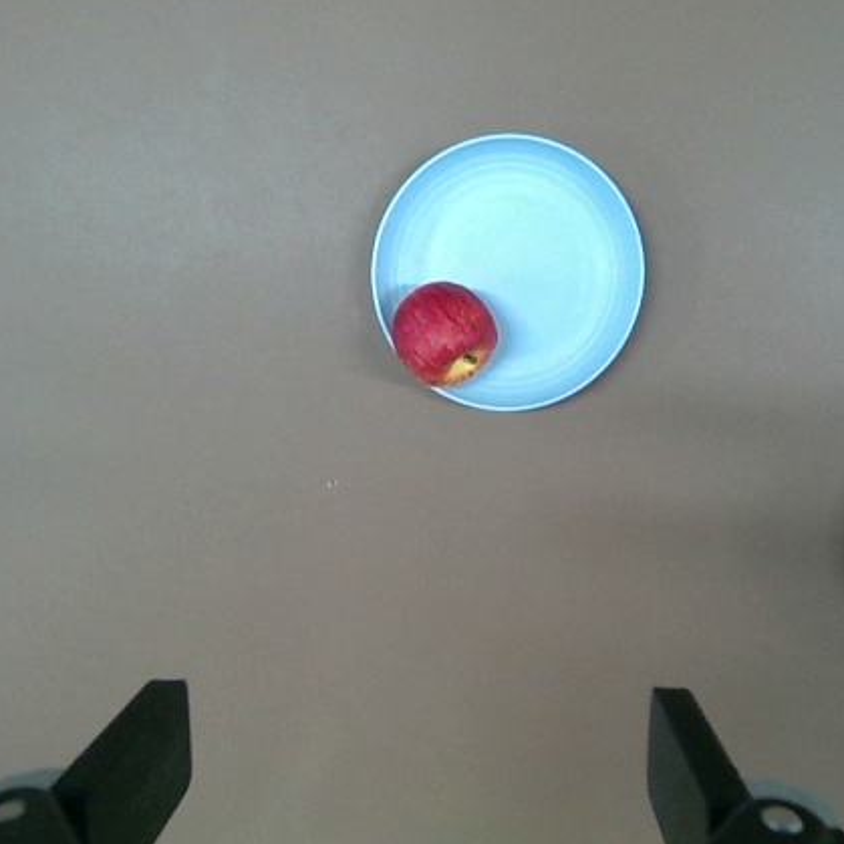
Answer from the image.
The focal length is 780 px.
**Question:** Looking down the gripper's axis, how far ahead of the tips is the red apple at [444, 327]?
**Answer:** That'd be 38.1 centimetres.

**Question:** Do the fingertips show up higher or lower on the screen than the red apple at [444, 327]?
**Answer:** In the image, the fingertips appear lower than the red apple at [444, 327].

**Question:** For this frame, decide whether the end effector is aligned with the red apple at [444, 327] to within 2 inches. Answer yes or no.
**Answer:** No

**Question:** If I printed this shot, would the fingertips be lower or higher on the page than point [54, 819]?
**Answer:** The fingertips are higher in the shot.

